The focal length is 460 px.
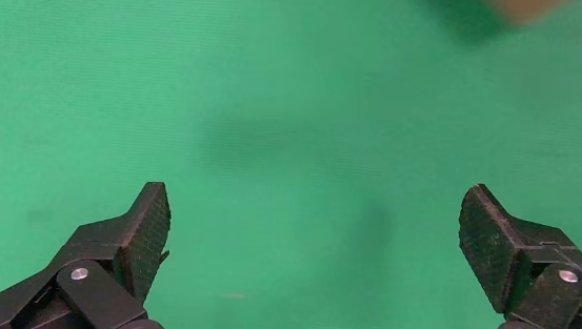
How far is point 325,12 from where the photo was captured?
209mm

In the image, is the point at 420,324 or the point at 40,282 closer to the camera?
the point at 40,282

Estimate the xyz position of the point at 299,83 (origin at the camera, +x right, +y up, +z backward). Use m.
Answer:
(0.004, 0.037, -0.208)

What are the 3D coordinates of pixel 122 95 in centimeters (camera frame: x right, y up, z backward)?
(-7.9, 3.3, -21.4)

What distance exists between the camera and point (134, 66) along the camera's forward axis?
0.215 meters

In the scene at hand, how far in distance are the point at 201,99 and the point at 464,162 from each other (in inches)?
4.78

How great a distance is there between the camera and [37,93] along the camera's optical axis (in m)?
0.218

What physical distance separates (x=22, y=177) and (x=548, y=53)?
0.811 feet

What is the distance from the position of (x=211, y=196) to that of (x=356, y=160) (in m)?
0.068

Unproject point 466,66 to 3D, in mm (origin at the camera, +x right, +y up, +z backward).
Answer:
(77, 43, -203)

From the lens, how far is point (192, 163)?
0.691 ft

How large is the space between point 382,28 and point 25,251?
196mm

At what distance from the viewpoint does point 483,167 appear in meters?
0.201

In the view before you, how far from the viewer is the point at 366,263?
0.667 feet

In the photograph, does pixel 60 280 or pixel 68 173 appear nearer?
pixel 60 280

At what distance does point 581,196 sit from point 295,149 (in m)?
0.126

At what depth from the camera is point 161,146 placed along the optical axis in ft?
0.695

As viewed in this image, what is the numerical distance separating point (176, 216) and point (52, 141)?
0.070 m

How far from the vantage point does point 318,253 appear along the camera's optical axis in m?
0.205

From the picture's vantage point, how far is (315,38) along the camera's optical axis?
209 mm
